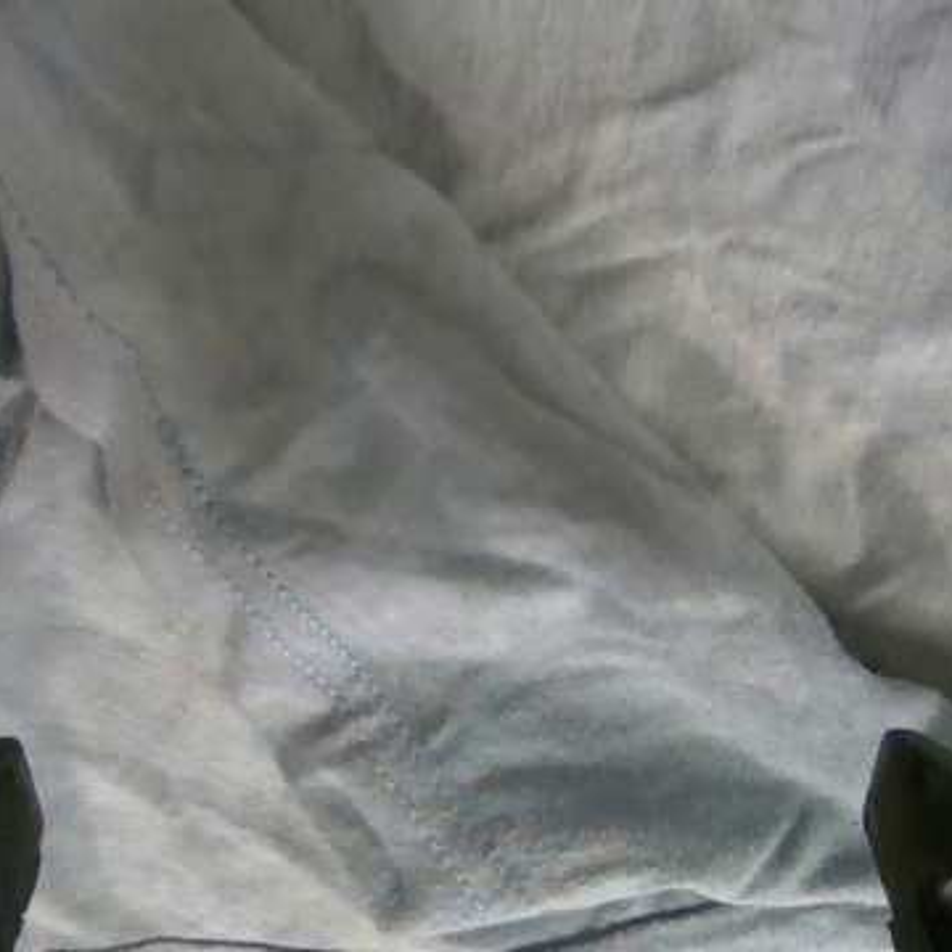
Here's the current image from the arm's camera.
the cloth at <506, 347> depth: 4.7 inches
gripper-frame vertical shift to the cloth at <506, 347>: up 1.4 inches
